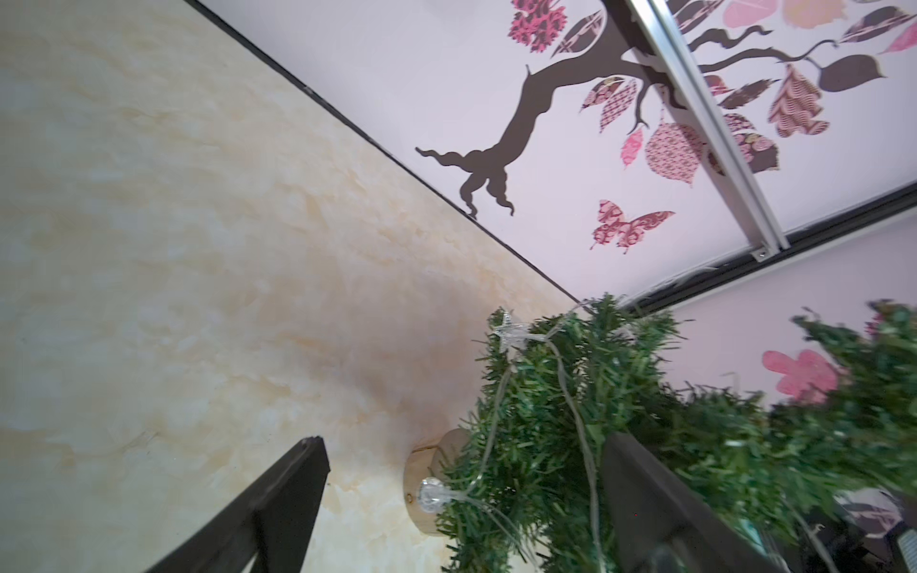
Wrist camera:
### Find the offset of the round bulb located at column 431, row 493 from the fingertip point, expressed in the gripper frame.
Left 1.9 centimeters / down 10.7 centimeters / forward 5.3 centimeters

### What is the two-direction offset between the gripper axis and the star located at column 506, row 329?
Right 3.7 centimeters / down 6.6 centimeters

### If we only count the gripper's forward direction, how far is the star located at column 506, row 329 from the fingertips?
15.1 centimeters

